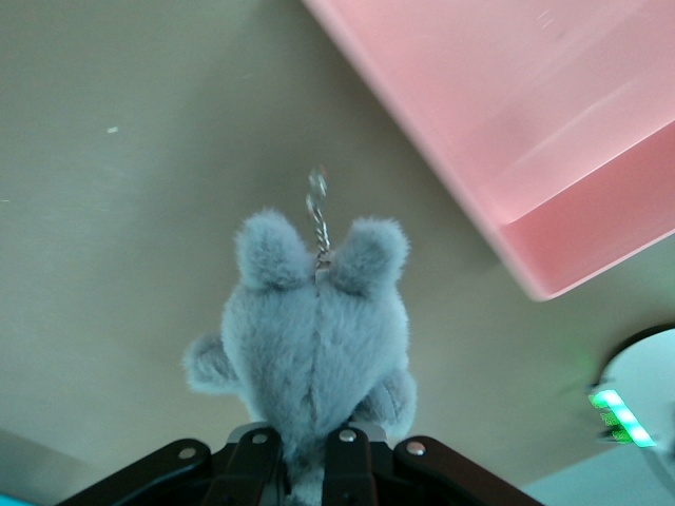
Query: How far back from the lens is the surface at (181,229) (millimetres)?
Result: The surface at (181,229) is at a depth of 394 millimetres.
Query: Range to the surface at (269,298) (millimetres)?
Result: The distance between the lens and the surface at (269,298) is 143 millimetres.
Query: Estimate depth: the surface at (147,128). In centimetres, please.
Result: From the lens, the surface at (147,128) is about 33.6 centimetres away.
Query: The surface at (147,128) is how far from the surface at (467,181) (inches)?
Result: In the real scene, the surface at (467,181) and the surface at (147,128) are separated by 11.0 inches, point to point.
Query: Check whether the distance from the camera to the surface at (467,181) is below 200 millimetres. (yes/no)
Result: no
